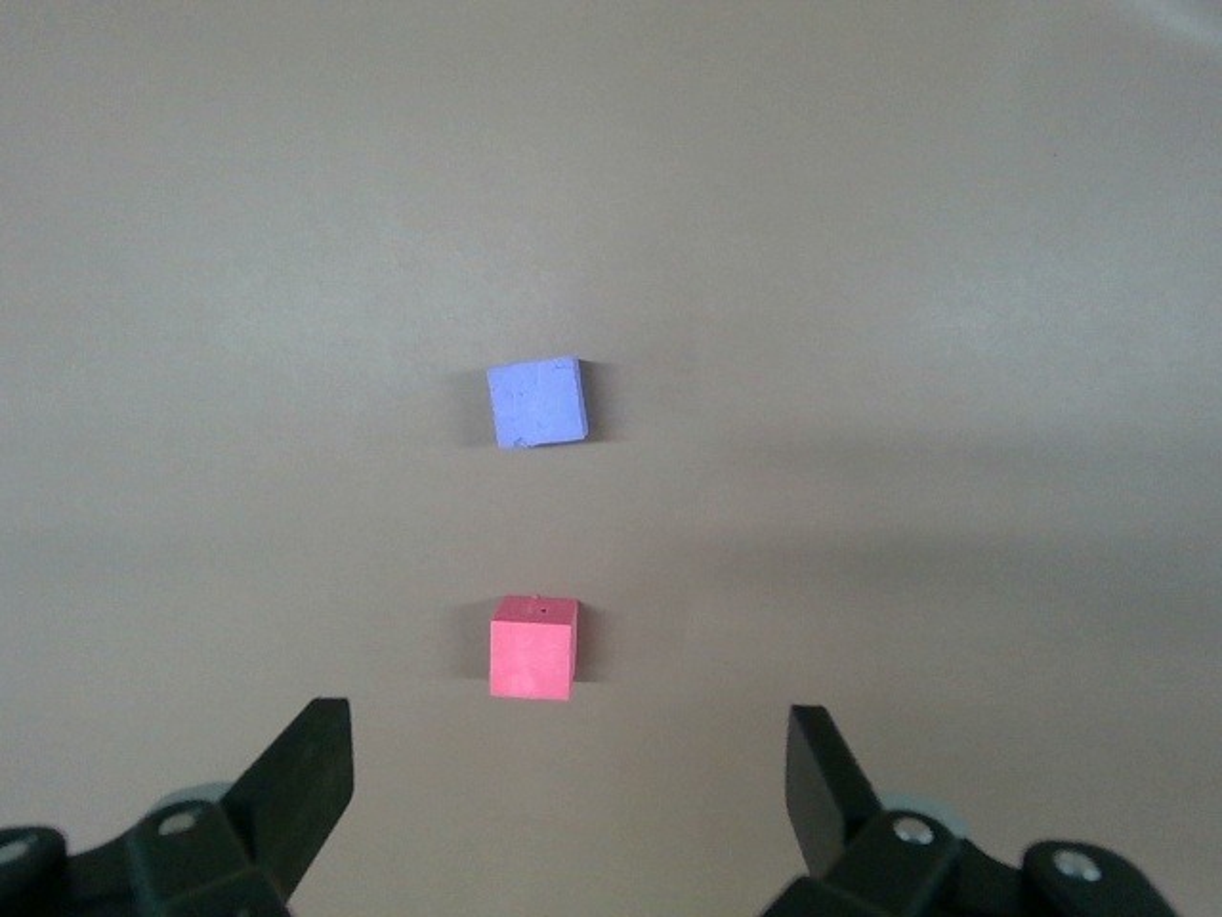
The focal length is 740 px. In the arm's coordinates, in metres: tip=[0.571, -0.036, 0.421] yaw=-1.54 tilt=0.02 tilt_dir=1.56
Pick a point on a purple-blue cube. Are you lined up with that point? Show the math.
Purple-blue cube: at (537, 396)
Spot straight below the gripper: (616, 498)
Offset right in the picture ≈ -0.053 m
Offset up in the picture ≈ 0.081 m
Picture right, in the arm's axes = (cos(yaw), sin(yaw)) = (cos(-1.54), sin(-1.54)) = (0.031, -1.000)
Picture up, in the arm's axes = (-sin(yaw), cos(yaw)) = (1.000, 0.031)
Move = offset right · picture right + offset up · picture up = -0.053 · (0.031, -1.000) + 0.081 · (1.000, 0.031) = (0.079, 0.056) m
New position = tip + move = (0.571, -0.036) + (0.079, 0.056) = (0.650, 0.020) m
Length of the move = √(0.079² + 0.056²) = 0.097 m
Lined up (within 0.02 m)? 0.097 ≥ 0.02, so no
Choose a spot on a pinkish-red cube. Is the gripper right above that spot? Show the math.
Pinkish-red cube: at (531, 667)
Spot straight below the gripper: (616, 498)
Offset right in the picture ≈ -0.065 m
Offset up in the picture ≈ -0.119 m
Picture right, in the arm's axes = (cos(yaw), sin(yaw)) = (cos(-1.54), sin(-1.54)) = (0.031, -1.000)
Picture up, in the arm's axes = (-sin(yaw), cos(yaw)) = (1.000, 0.031)
Move = offset right · picture right + offset up · picture up = -0.065 · (0.031, -1.000) + (-0.119) · (1.000, 0.031) = (-0.121, 0.061) m
New position = tip + move = (0.571, -0.036) + (-0.121, 0.061) = (0.450, 0.025) m
Length of the move = √((-0.121)² + 0.061²) = 0.136 m
Lined up (within 0.02 m)? 0.136 ≥ 0.02, so no
